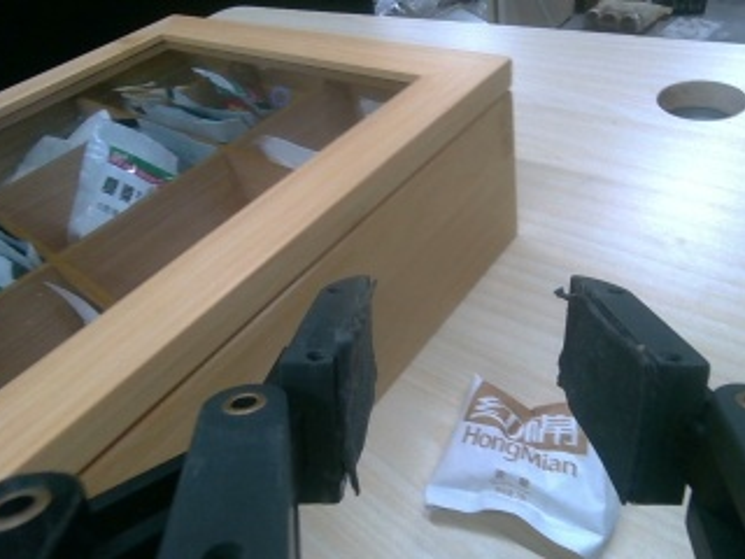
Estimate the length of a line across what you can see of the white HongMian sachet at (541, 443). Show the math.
Physical size ≈ 3.8 cm
Edges: (517, 516), (555, 403)
Apparent size = √((555 - 517)² + (516 - 403)²) = 119 px
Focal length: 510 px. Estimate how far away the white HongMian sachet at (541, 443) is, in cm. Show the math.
Distance = focal length · physical size / apparent size = 510 · 3.8 / 119 = 16.3 cm
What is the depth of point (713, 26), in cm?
166.9
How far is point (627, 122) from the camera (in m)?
0.30
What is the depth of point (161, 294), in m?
0.12
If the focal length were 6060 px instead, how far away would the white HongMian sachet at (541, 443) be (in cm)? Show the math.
Distance = focal length · physical size / apparent size = 6060 · 3.8 / 119 = 193.5 cm
